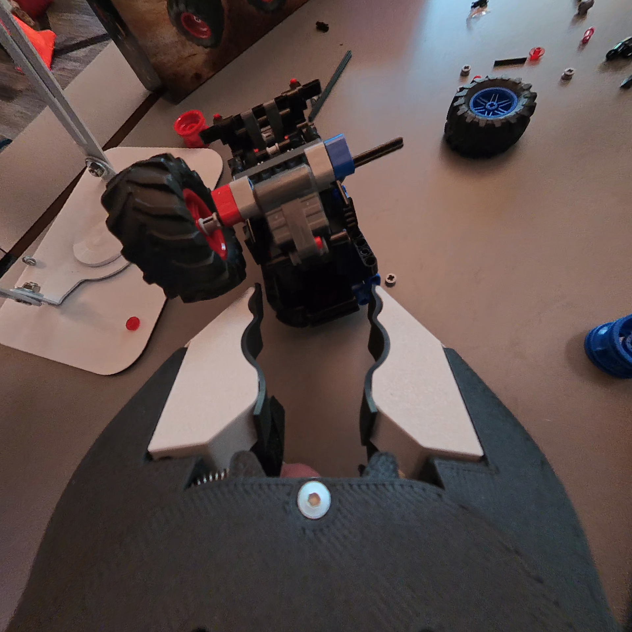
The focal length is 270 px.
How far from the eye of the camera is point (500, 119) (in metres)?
0.182

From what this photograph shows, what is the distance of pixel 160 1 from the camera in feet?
0.799

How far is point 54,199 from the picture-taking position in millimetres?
290

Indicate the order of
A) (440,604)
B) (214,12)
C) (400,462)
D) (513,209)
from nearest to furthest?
(440,604) → (400,462) → (513,209) → (214,12)

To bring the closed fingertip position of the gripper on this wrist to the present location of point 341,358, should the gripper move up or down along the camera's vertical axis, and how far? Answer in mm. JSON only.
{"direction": "down", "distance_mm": 44}

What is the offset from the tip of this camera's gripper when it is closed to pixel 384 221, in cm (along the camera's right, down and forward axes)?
(5.3, -5.7, 5.1)

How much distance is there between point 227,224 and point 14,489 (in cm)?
25.1

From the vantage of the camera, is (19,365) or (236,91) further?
(236,91)

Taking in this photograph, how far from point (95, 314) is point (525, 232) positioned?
333 millimetres

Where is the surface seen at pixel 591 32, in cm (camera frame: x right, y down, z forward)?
(22.4, -23.1, 21.6)

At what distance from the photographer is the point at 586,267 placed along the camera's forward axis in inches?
6.46

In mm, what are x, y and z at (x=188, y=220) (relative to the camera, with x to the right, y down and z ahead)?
(-47, -35, 97)

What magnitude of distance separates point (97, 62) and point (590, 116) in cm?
57.7

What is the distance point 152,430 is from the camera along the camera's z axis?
65mm

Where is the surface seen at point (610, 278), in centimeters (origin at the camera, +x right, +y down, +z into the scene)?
(17.7, -2.3, 16.0)

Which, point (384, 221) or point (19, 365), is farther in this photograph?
point (19, 365)

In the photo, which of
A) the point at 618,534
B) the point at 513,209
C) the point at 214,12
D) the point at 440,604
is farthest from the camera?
the point at 214,12

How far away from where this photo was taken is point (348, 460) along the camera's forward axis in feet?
0.509

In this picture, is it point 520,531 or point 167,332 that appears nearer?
point 520,531

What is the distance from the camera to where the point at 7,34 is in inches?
6.43

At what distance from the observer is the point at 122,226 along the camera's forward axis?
0.096 meters

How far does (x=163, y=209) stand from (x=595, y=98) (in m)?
0.314

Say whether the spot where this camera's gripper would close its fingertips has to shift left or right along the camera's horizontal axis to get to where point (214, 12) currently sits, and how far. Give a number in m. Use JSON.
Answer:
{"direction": "left", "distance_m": 0.104}

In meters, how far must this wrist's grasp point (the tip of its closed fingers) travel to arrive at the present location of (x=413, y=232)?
0.095

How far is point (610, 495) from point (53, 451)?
33.9 centimetres

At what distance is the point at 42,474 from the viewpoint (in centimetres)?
18.8

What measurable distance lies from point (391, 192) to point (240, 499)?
0.221 metres
